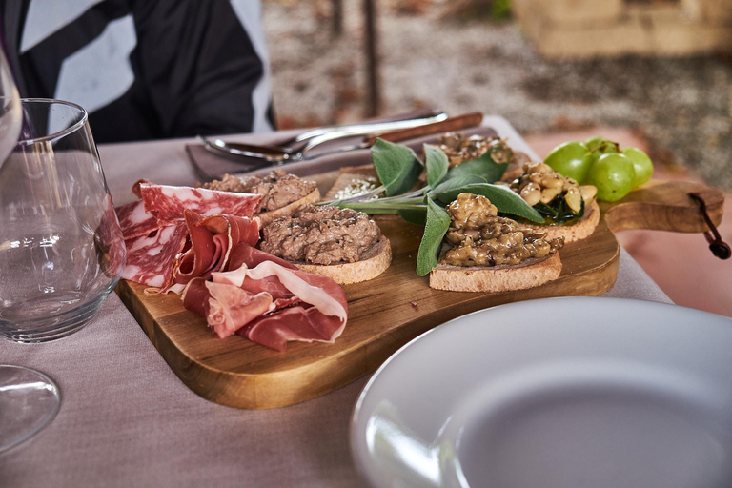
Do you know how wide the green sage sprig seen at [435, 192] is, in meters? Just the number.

0.079

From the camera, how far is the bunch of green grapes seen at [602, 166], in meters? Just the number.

0.671

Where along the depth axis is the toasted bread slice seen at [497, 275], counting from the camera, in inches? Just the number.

22.6

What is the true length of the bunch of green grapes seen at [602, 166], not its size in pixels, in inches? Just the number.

2.9

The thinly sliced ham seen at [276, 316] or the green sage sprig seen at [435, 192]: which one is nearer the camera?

thinly sliced ham

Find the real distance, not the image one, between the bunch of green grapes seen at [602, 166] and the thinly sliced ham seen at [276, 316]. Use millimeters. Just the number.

268

